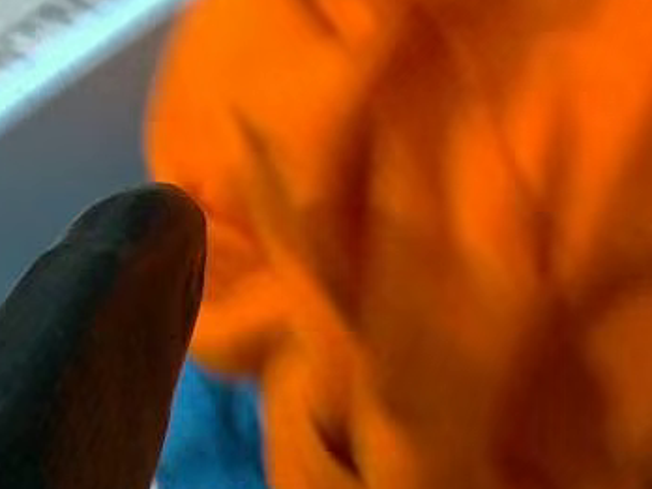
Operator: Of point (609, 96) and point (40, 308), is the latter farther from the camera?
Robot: no
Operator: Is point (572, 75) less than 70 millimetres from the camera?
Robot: no
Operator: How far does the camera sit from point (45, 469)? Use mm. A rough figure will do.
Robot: ~62 millimetres
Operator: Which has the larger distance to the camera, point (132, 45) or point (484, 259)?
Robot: point (132, 45)
